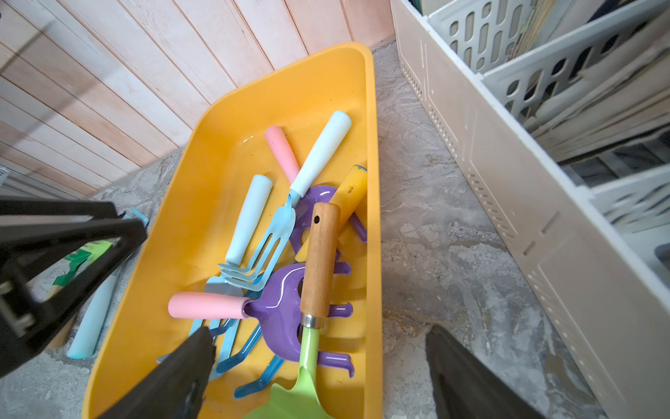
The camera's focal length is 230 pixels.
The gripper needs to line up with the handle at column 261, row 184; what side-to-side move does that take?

7.6cm to the left, roughly.

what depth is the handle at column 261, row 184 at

It's 28.7cm away.

